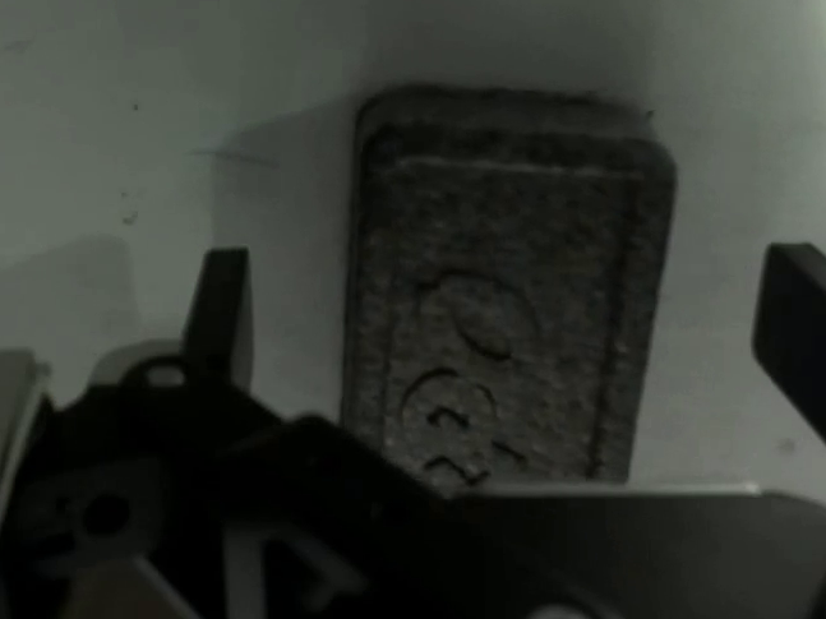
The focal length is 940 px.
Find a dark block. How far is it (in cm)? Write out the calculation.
Position in the image: (521, 261)
Opposite edges: (347, 283), (657, 300)
Apparent size = √((657 − 347)² + (300 − 283)²) = 310 px
Actual size ≈ 5.2 cm
Depth = focal length × actual size ÷ apparent size = 940 × 5.2 ÷ 310 = 15.8 cm
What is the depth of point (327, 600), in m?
0.08
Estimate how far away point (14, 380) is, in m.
0.11
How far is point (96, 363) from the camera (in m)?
0.19
